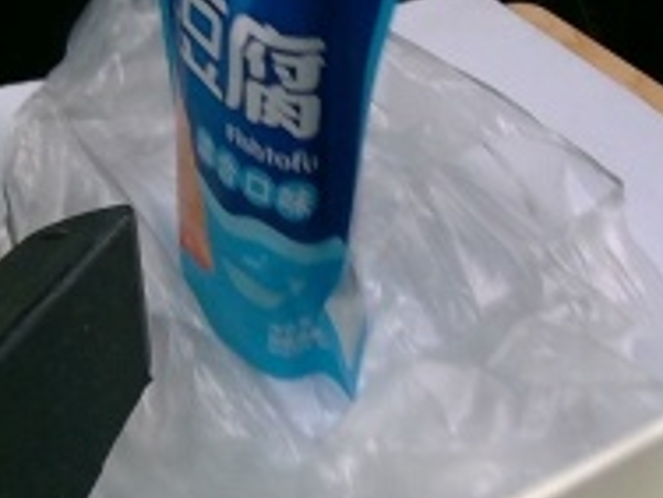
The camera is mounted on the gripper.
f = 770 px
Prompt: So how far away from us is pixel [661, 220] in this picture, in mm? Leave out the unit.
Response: 414

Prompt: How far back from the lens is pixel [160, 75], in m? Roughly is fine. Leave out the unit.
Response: 0.38

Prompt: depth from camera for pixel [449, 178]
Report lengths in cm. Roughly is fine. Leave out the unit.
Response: 40

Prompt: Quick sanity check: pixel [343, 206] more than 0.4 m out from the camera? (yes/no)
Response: no

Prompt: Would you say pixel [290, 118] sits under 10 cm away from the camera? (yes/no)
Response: no

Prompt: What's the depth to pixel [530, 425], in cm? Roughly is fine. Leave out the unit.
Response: 27

